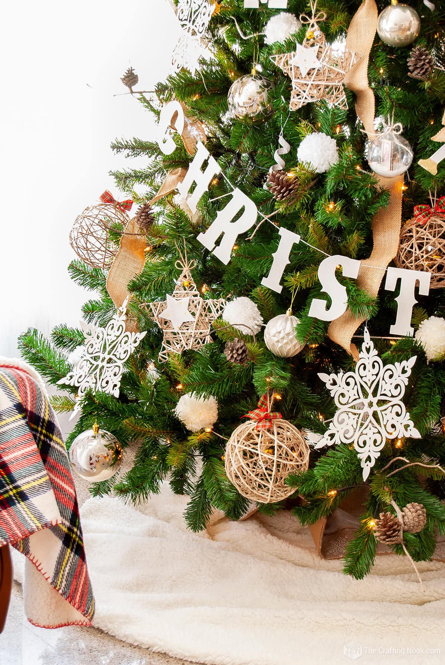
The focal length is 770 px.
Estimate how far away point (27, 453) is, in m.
0.729
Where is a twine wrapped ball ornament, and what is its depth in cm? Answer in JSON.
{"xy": [264, 455], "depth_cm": 95.3}
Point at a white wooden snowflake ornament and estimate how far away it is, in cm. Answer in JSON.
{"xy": [370, 405], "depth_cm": 99.2}
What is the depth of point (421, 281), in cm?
94.1
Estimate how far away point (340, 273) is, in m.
0.988
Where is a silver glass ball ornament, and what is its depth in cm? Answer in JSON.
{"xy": [96, 455], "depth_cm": 108.4}
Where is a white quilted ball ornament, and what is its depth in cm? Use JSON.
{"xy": [283, 335], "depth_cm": 97.8}
